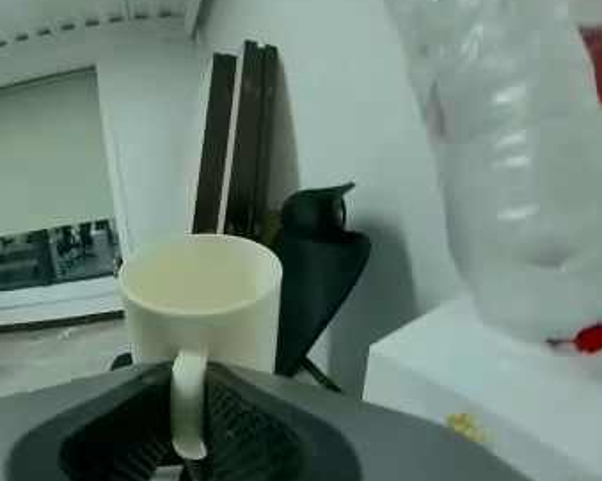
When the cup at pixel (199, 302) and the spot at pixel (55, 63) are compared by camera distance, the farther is the spot at pixel (55, 63).
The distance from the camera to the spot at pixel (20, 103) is 5 feet.
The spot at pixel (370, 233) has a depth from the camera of 3 feet.
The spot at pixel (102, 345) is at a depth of 5 feet.
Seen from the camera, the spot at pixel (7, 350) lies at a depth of 4 feet.
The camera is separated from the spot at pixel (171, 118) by 7 feet.
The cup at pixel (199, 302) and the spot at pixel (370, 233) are 3 feet apart.
